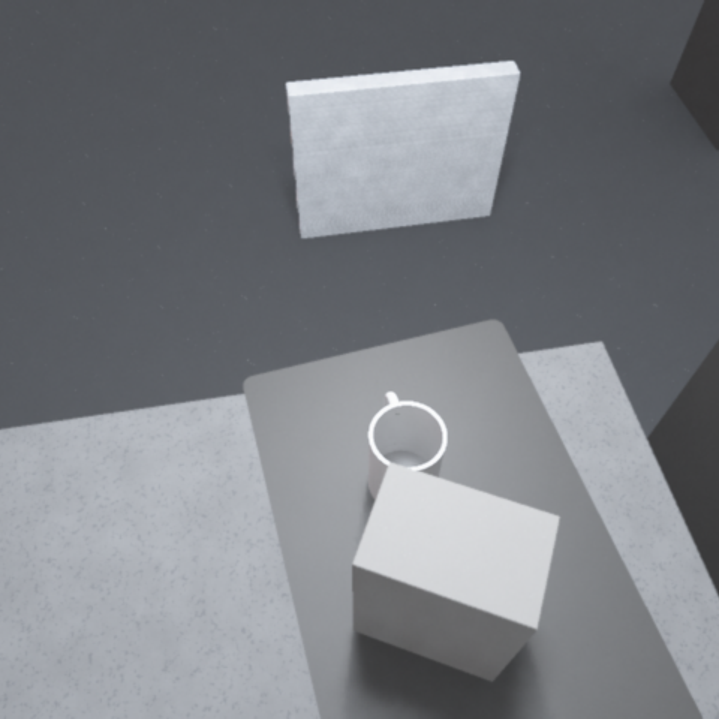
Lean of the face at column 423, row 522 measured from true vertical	90°
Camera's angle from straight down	34°
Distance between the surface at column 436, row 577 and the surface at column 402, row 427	266 mm
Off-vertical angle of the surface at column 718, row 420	0°
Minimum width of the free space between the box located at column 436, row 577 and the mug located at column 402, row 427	43 mm
